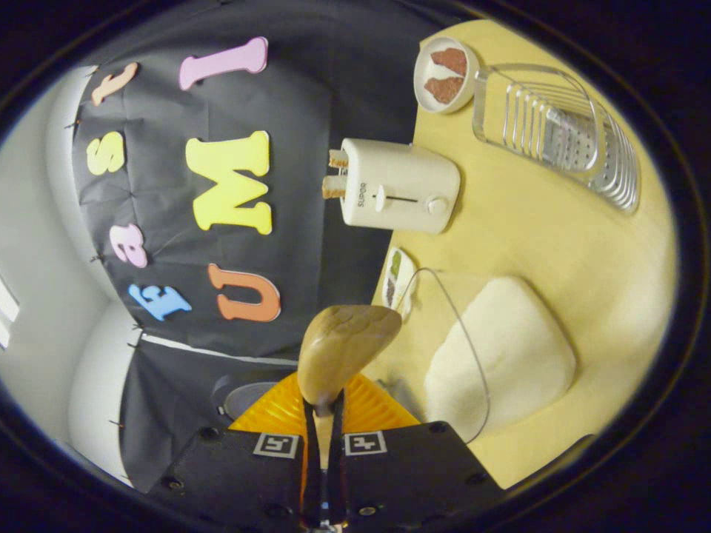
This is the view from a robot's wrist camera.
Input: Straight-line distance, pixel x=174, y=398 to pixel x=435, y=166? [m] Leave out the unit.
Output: 1.589
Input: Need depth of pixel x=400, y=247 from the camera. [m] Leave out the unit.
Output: 0.567
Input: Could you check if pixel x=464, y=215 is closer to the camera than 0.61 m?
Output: Yes
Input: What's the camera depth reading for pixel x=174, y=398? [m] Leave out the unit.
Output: 0.841
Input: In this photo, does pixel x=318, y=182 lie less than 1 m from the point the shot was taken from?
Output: Yes
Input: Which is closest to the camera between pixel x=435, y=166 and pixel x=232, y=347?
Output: pixel x=435, y=166
